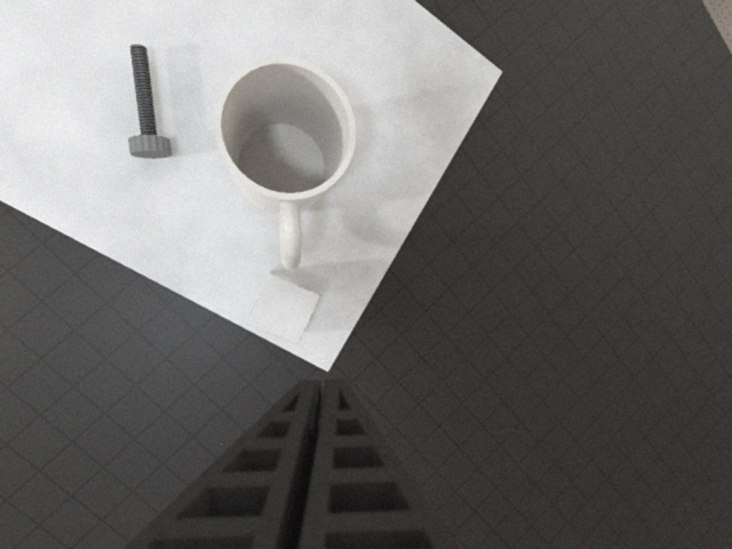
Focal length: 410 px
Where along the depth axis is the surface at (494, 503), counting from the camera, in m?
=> Somewhere near 0.350 m.
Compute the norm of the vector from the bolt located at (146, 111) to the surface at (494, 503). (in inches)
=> I get 15.6 in.
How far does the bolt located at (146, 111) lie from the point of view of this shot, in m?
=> Maybe 0.256 m.
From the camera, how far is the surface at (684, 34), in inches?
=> 14.2 in.
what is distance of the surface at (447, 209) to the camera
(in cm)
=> Somewhere near 32.2 cm.
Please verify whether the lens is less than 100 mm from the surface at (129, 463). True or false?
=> False
